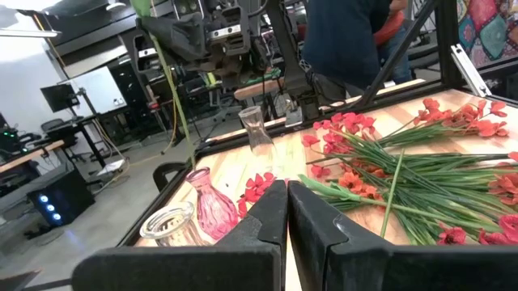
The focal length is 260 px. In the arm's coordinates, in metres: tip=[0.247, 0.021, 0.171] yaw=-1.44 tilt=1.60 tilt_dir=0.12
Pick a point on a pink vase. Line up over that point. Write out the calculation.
Pink vase: pixel (209, 212)
Spot straight below the gripper: below the image
Offset right in the image ≈ -0.132 m
Offset up in the image ≈ 0.239 m
Image right, in the arm's axes = (cos(yaw), sin(yaw)) = (cos(-1.44), sin(-1.44)) = (0.130, -0.991)
Image up, in the arm's axes = (-sin(yaw), cos(yaw)) = (0.991, 0.130)
Move = offset right * image right + offset up * image up = -0.132 * (0.130, -0.991) + 0.239 * (0.991, 0.130) = (0.220, 0.162) m
Target = tip + move = (0.247, 0.021) + (0.220, 0.162) = (0.467, 0.183) m
Distance to move = sqrt(0.220^2 + 0.162^2) = 0.273 m
Lined up before moving (within 0.02 m)? 0.273 >= 0.02, so no
